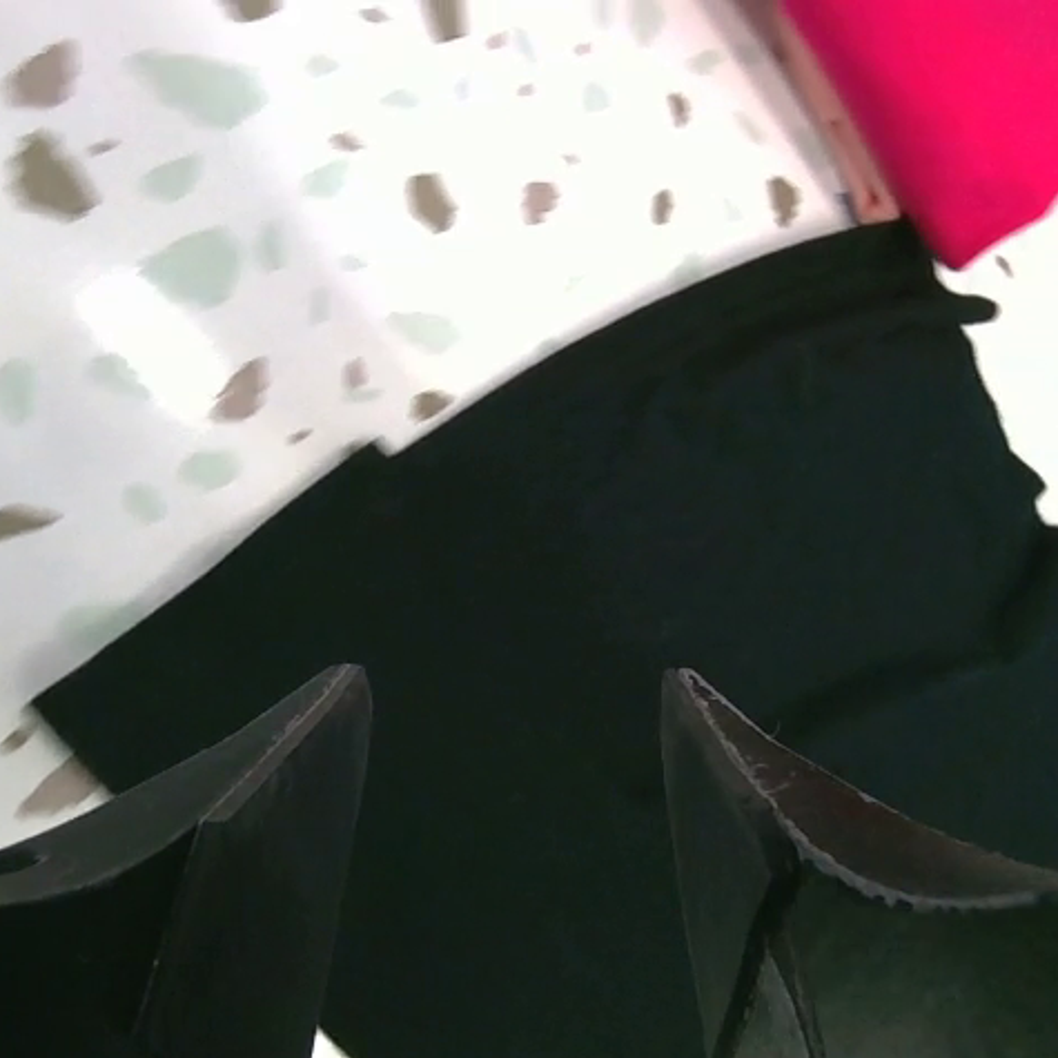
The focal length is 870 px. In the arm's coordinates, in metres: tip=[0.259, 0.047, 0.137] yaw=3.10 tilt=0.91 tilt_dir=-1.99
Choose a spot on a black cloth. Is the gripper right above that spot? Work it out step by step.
Black cloth: at (760, 488)
Going straight down, the gripper lands at: (345, 616)
Error right in the picture ≈ 0.158 m
Error up in the picture ≈ 0.042 m
Picture right, in the arm's axes = (cos(yaw), sin(yaw)) = (cos(3.10), sin(3.10)) = (-0.999, 0.042)
Picture up, in the arm's axes = (-sin(yaw), cos(yaw)) = (-0.042, -0.999)
Move = error right * picture right + error up * picture up = 0.158 * (-0.999, 0.042) + 0.042 * (-0.042, -0.999) = (-0.160, -0.035) m
Target = tip + move = (0.259, 0.047) + (-0.160, -0.035) = (0.099, 0.012) m
Distance to move = sqrt((-0.160)^2 + (-0.035)^2) = 0.164 m
Lined up (within 0.02 m)? 0.164 >= 0.02, so no
